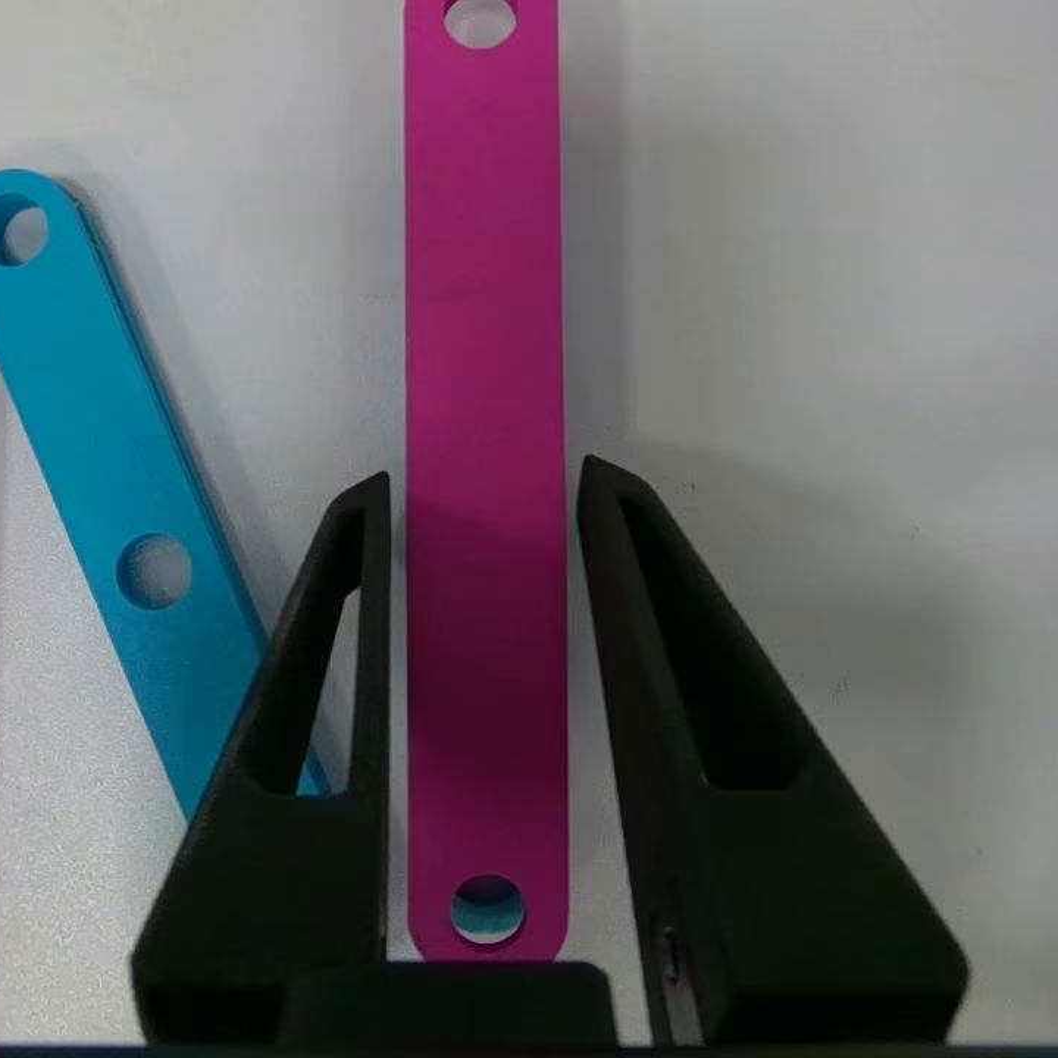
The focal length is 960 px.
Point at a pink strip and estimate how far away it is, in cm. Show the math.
Location: (485, 482)
Edges: (407, 480), (564, 479)
Apparent size = sqrt((564 - 407)^2 + (480 - 479)^2) = 157 px
Real size: about 1.9 cm
Distance from the camera = focal length * real size / apparent size = 960 * 1.9 / 157 = 11.6 cm
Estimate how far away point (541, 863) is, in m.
0.115
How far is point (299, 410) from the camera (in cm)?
13.2
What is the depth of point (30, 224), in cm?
13.6
